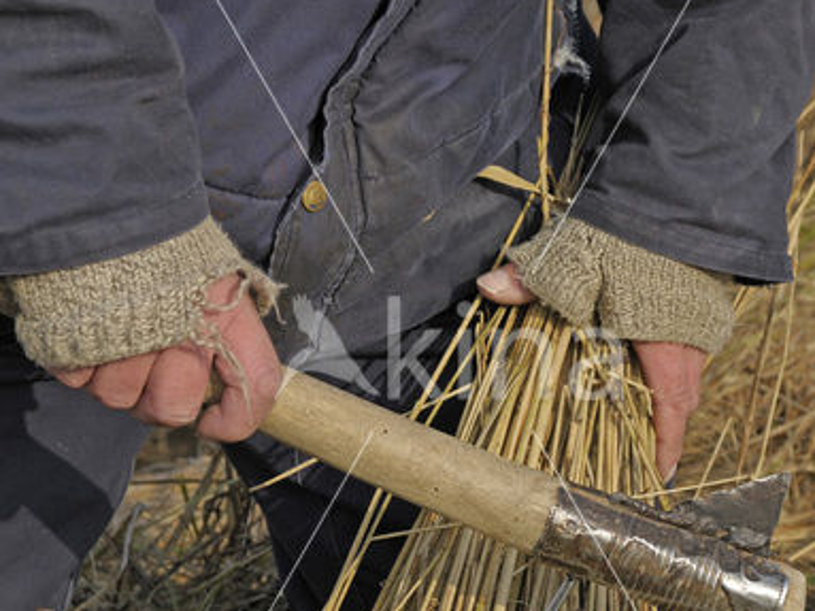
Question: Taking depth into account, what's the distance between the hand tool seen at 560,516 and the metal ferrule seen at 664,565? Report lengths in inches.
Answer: approximately 2.3 inches

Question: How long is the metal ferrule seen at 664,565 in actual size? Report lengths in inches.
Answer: approximately 4.8 inches

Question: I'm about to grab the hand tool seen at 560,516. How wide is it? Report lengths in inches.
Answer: approximately 1.5 inches

